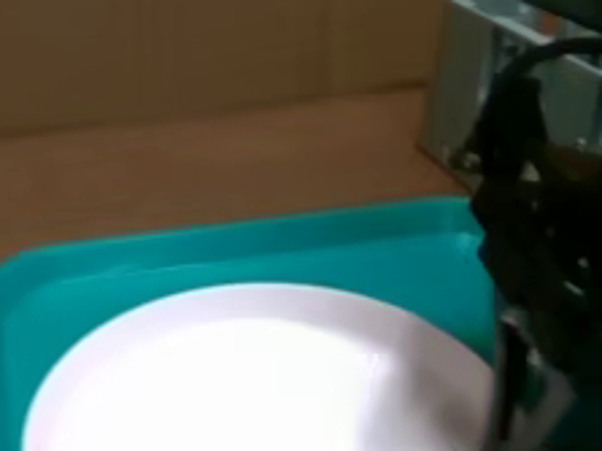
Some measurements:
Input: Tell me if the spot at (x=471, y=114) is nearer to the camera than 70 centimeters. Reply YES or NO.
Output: YES
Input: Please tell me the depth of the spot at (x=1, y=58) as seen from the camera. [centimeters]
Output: 56.7 centimeters
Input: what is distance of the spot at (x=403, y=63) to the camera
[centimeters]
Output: 69.4 centimeters
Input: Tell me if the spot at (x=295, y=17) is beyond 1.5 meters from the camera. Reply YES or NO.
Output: NO
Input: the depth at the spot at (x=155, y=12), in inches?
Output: 23.4 inches
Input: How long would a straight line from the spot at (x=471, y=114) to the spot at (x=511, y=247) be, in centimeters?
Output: 28.3 centimeters
